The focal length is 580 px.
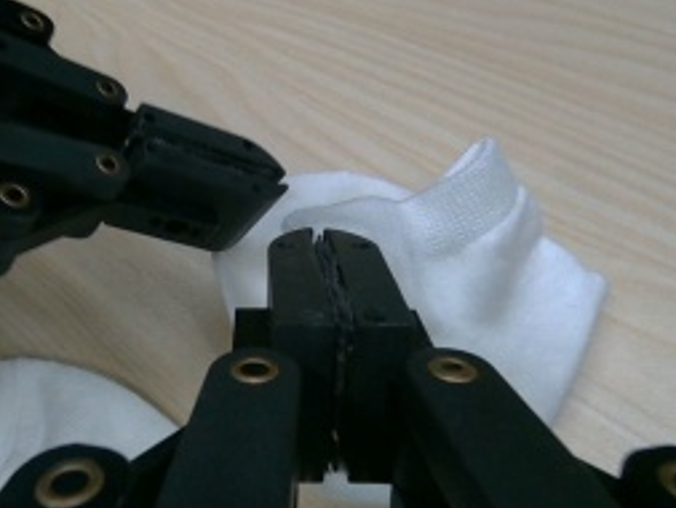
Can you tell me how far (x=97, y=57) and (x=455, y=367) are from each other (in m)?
0.221

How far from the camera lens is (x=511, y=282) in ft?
0.544

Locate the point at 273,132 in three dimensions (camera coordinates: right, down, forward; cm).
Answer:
(-2.4, -4.5, 21.1)

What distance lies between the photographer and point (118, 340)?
168 millimetres

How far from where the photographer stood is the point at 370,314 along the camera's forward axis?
0.076 m

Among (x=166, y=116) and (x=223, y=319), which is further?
(x=223, y=319)

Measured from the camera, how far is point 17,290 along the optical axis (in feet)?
0.581

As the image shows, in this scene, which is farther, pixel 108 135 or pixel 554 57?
pixel 554 57

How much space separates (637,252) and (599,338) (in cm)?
3.3

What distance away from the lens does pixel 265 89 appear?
0.223 meters

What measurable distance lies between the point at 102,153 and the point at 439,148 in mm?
126

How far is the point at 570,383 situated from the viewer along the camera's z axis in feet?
0.524

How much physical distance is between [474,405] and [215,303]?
0.395 feet

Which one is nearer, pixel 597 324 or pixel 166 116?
pixel 166 116

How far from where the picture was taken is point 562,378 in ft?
0.517

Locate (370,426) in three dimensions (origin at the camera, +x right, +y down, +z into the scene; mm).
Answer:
(4, 23, 79)

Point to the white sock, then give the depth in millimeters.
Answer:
(487, 271), 158 millimeters

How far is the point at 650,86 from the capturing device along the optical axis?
222 mm
